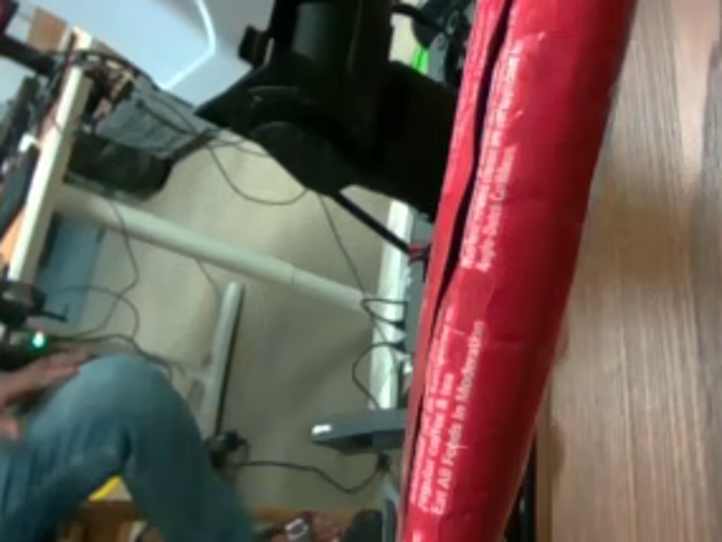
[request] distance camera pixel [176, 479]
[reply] 1.172 meters from the camera.
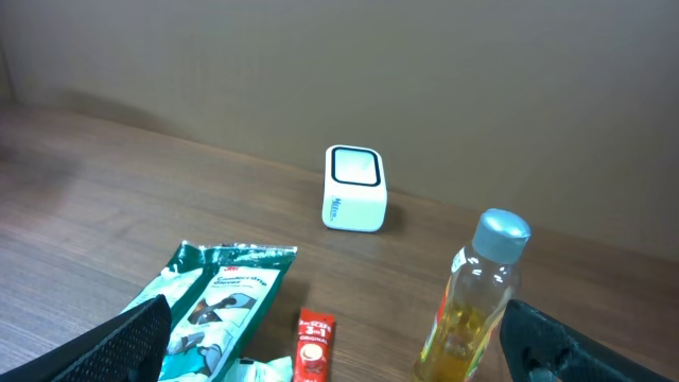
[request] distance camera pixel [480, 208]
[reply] 0.614 meters from the camera.
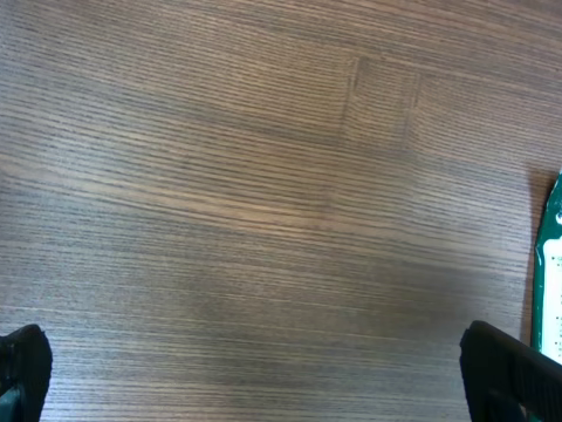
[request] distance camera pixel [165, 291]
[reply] 0.190 meters from the camera.
